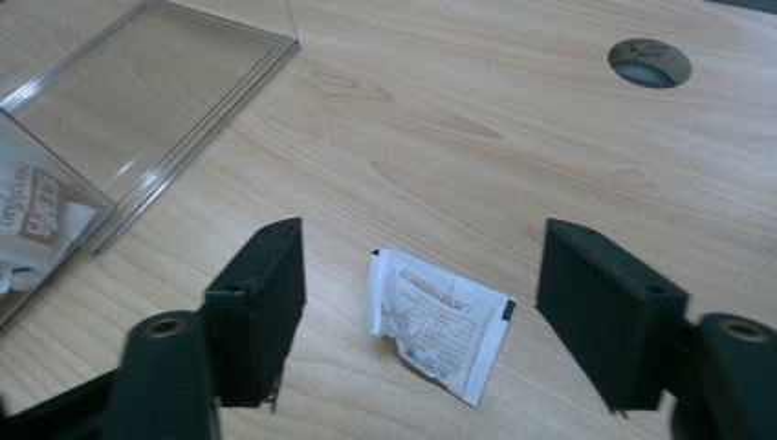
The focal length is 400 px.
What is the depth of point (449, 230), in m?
0.20
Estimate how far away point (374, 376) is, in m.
0.17
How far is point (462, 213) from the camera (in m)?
0.21
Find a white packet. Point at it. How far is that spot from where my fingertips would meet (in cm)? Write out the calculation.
Where the fingertips would meet: pixel (419, 243), depth ≈ 11.2 cm
White packet: pixel (444, 316), depth ≈ 17.6 cm
Ahead = object depth - fingertip depth = 17.6 - 11.2 = 6.4 cm
Right of the fingertips ≈ 1.6 cm
Down from the fingertips ≈ 3.6 cm
Distance = √(ahead² + right² + down²) = √(6.4² + 1.6² + 3.6²) = 7.5 cm
